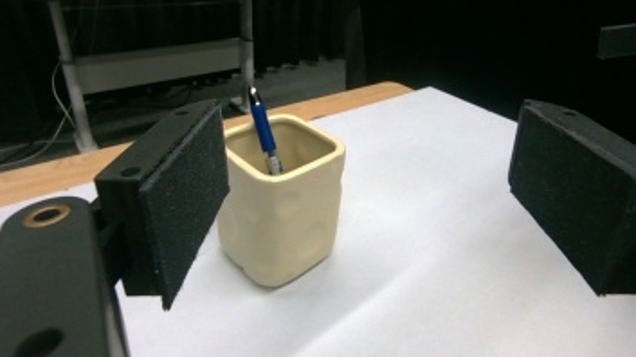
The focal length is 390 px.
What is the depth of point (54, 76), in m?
1.549
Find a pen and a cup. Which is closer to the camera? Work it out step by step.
Pen: at (269, 145), depth ≈ 31.2 cm
Cup: at (280, 210), depth ≈ 26.4 cm
Depths: 26.4 < 31.2
Closer to the camera: cup
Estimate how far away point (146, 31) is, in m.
1.931
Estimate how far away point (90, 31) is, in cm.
172.8
